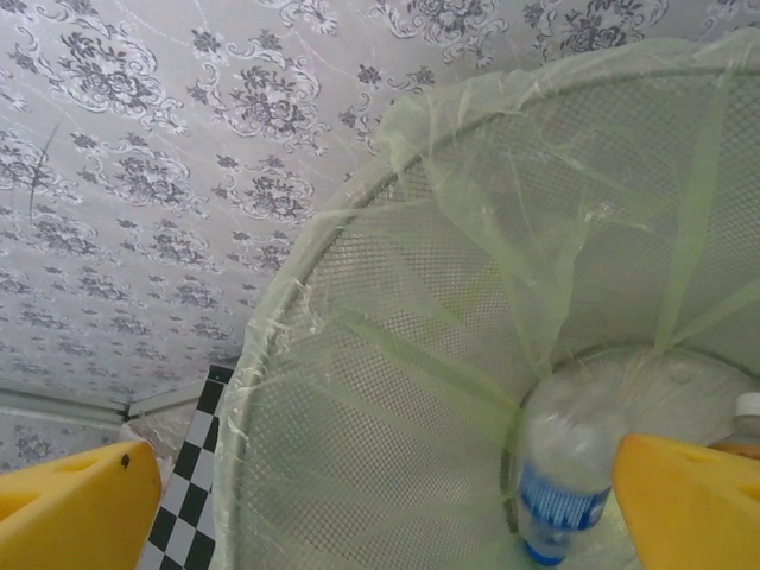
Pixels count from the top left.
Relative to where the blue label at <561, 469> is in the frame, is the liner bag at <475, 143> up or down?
up
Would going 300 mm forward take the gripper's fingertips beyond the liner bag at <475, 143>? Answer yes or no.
yes
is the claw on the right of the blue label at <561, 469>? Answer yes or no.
no
